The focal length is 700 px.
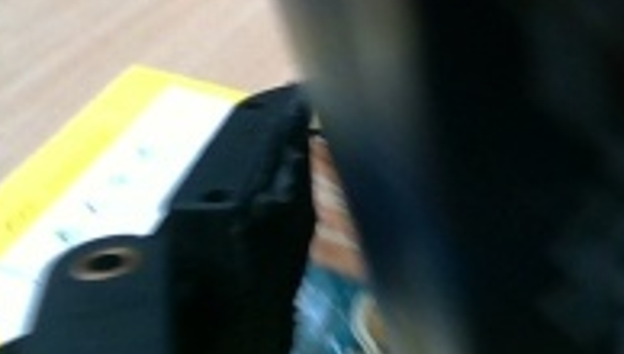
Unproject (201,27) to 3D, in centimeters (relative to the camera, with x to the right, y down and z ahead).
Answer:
(-5.9, -8.2, 39.6)

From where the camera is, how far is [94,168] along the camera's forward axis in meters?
0.220

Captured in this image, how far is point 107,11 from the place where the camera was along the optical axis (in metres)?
0.417

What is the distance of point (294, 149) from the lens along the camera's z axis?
10.0 centimetres

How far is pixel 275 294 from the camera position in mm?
90

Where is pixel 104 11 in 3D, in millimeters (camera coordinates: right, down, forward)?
(-115, -94, 418)

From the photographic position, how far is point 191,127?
22.7 centimetres

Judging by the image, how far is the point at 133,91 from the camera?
0.241 metres

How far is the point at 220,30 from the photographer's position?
392mm

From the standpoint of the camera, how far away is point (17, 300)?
190mm

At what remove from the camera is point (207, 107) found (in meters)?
0.232

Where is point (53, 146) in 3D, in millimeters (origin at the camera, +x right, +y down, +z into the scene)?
(-78, -10, 228)

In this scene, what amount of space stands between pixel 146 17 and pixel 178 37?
1.22 inches
